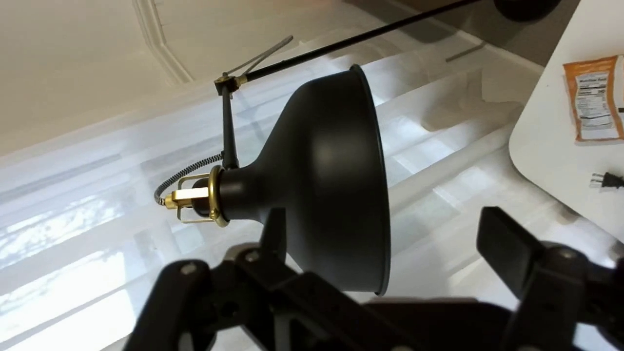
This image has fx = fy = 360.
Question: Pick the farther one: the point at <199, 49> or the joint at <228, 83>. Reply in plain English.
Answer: the point at <199, 49>

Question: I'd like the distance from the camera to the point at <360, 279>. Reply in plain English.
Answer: The camera is 26.5 cm from the point at <360, 279>.

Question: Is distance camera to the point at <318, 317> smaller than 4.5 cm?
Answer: No

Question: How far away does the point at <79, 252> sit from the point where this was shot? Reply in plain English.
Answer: Looks like 70.8 cm.

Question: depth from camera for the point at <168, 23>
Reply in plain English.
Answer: Estimated at 159.1 cm.

